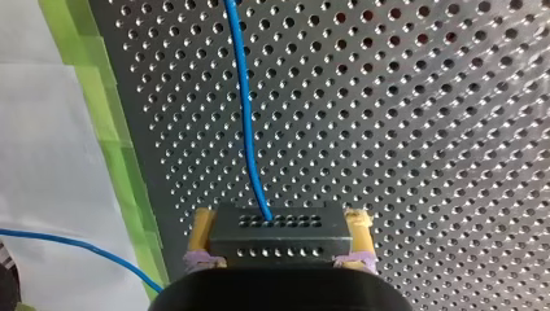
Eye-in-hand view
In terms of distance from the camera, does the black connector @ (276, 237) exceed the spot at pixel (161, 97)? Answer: no
